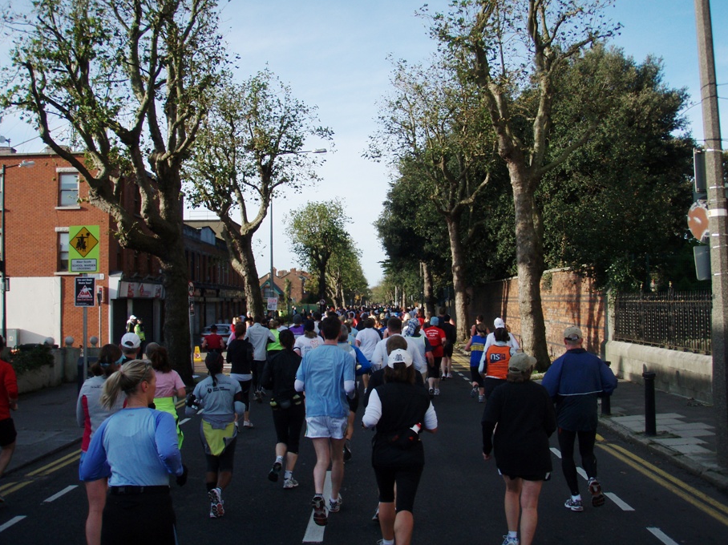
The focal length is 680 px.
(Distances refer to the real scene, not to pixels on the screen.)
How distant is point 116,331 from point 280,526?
102 feet

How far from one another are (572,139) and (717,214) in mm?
17957

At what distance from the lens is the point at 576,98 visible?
72.5ft

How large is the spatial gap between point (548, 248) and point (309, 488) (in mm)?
21055

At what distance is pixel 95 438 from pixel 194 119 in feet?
56.9

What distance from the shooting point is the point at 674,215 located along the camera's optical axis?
26.4 meters

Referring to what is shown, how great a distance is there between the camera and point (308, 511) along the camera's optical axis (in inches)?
260

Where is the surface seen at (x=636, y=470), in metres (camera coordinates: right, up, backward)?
(3.29, -2.40, -8.22)

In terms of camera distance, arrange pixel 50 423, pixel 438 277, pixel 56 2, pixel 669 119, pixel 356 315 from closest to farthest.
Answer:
pixel 50 423 → pixel 56 2 → pixel 356 315 → pixel 669 119 → pixel 438 277

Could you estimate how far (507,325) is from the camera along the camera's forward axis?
34.6m

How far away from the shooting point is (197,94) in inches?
641

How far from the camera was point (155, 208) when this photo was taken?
16.7 metres

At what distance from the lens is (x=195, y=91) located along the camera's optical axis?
16227 mm

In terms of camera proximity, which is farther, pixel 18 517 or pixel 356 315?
pixel 356 315

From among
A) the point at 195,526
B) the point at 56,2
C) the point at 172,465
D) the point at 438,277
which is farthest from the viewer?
the point at 438,277

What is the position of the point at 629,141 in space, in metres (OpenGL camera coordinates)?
(9.68, 4.77, -24.73)

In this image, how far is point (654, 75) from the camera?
103 ft

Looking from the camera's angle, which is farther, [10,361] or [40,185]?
[40,185]

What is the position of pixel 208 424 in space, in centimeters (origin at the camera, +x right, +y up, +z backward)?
(-155, -152, -678)

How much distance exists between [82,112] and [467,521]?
500 inches

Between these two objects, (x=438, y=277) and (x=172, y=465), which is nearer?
(x=172, y=465)

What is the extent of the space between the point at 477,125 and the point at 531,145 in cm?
236

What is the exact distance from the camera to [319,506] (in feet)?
19.8
